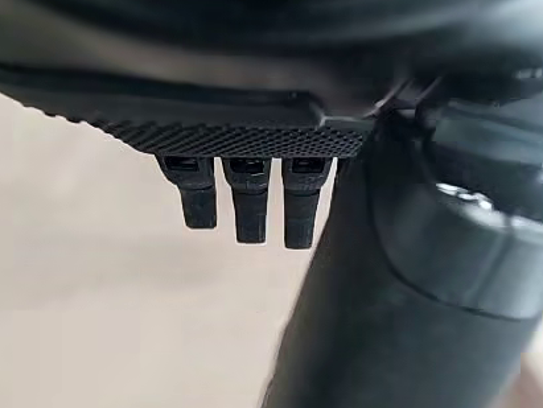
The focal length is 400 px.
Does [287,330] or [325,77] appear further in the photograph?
[287,330]

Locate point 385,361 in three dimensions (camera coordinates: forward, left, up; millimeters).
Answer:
(64, -19, -26)

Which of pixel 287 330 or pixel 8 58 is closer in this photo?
pixel 8 58

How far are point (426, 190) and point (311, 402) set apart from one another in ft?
0.157

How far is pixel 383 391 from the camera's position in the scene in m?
0.067

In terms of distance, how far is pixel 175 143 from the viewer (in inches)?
3.58

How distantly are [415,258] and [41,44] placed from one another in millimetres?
58

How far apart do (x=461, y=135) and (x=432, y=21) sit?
1.5cm

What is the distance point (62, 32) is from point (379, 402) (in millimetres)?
74

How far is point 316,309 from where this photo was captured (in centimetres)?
7.1

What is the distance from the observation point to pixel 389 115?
0.060 metres

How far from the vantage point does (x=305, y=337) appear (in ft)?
0.244

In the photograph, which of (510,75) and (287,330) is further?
(287,330)

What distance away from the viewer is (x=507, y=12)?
0.047 meters

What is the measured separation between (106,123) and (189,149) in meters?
0.024

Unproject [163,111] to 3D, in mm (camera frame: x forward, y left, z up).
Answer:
(64, 17, 14)

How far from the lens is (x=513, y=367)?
0.062 m

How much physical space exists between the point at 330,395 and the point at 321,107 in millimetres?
51

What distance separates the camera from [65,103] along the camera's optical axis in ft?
0.208

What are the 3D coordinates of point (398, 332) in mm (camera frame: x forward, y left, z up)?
(61, -20, -20)

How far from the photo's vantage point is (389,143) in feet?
0.192
